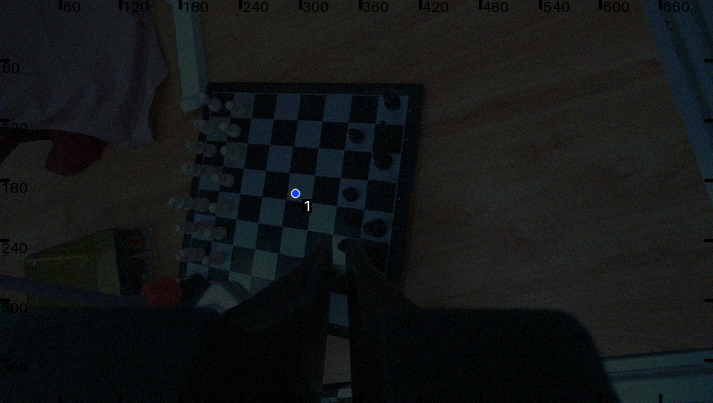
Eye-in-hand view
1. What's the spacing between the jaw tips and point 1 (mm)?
277
